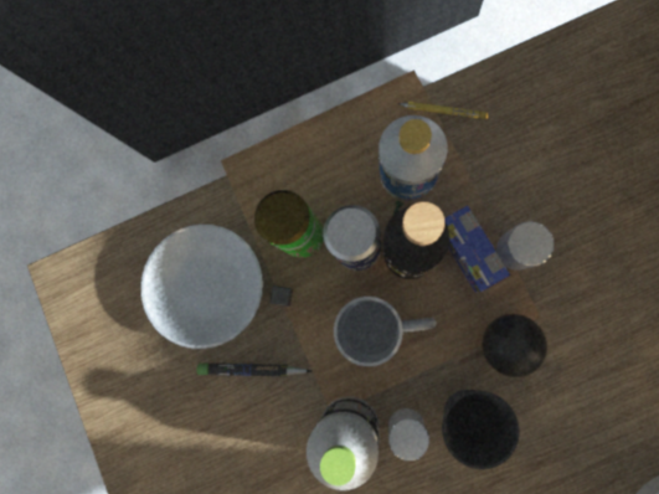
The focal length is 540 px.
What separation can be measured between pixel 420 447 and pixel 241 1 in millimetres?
777

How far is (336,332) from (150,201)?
1007 mm

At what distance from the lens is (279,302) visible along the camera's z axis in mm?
612

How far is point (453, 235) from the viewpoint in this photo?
0.58 metres

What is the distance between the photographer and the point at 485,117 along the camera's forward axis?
0.63 m

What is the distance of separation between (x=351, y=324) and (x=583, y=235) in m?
0.28

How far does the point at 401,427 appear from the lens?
1.797 ft

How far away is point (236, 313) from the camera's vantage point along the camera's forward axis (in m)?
0.63

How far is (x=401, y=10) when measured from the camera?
1182 millimetres

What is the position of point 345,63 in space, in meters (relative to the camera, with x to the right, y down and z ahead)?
(0.040, -0.448, 1.316)

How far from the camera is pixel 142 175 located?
1.41 metres

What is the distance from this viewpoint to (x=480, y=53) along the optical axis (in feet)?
4.44

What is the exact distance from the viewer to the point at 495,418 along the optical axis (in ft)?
1.87

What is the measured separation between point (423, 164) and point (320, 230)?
0.461 feet

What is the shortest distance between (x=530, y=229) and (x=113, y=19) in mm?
707

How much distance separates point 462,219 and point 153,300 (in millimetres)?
358

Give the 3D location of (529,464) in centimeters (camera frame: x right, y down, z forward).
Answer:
(21.9, 23.9, 58.7)

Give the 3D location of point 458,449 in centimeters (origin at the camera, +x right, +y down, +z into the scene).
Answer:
(12.9, 20.3, 53.9)
